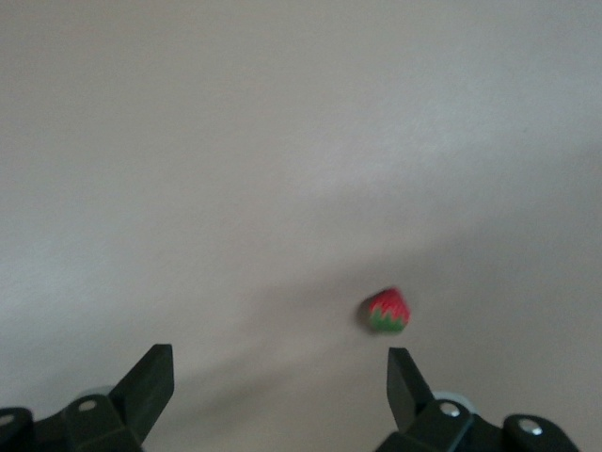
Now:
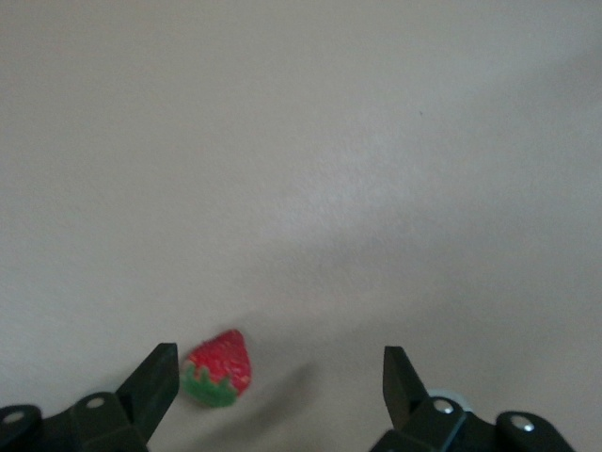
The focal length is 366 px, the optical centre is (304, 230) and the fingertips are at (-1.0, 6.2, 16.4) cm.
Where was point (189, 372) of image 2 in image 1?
[376, 315]
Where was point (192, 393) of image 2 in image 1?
[377, 326]
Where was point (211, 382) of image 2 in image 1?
[392, 319]
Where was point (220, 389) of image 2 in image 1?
[397, 323]
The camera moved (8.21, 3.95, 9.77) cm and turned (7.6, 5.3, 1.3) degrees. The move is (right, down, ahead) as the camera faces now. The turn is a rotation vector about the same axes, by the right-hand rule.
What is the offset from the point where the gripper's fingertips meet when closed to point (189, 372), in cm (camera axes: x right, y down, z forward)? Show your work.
Match in image 1: (376, 315)
Lens distortion: small
With the camera's turn undone = (376, 315) rotated by (-7.6, -5.3, -1.3) degrees = (346, 365)
Disparity in x = 346 - 189 = 157 px
Pixels from centre = 346 - 304 = 42 px
Depth = (focal length · move right - pixels from centre · move ahead) / disparity = (366 · 8.21 - 42 · 9.77) / 157 = (3004.86 - 410.34) / 157 = 2594.52 / 157 = 16.5 cm
Right of the camera = (x - centre x) · depth / focal length = (189 - 304) · 16.5 / 366 = -5.2 cm
Down from the camera = (y - centre y) · depth / focal length = (372 - 230) · 16.5 / 366 = 6.4 cm
From the fingertips = (right, down, depth) - fingertips = (-5.2, 6.4, 16.5) - (-1.0, 6.2, 16.4) = (-4.2, 0.2, 0.1) cm
If I closed now, would that point be between the fingertips? maybe
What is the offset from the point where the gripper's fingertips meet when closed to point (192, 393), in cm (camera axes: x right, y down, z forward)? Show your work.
Match in image 1: (377, 326)
Lens distortion: small
With the camera's turn undone = (377, 326) rotated by (-7.6, -5.3, -1.3) degrees = (348, 377)
Disparity in x = 348 - 192 = 156 px
Pixels from centre = 348 - 304 = 44 px
Depth = (focal length · move right - pixels from centre · move ahead) / disparity = (366 · 8.21 - 44 · 9.77) / 156 = (3004.86 - 429.88) / 156 = 2574.98 / 156 = 16.5 cm
Right of the camera = (x - centre x) · depth / focal length = (192 - 304) · 16.5 / 366 = -5.0 cm
Down from the camera = (y - centre y) · depth / focal length = (393 - 230) · 16.5 / 366 = 7.3 cm
From the fingertips = (right, down, depth) - fingertips = (-5.0, 7.3, 16.5) - (-1.0, 6.2, 16.4) = (-4.0, 1.1, 0.1) cm
If I closed now, would that point be between the fingertips? maybe
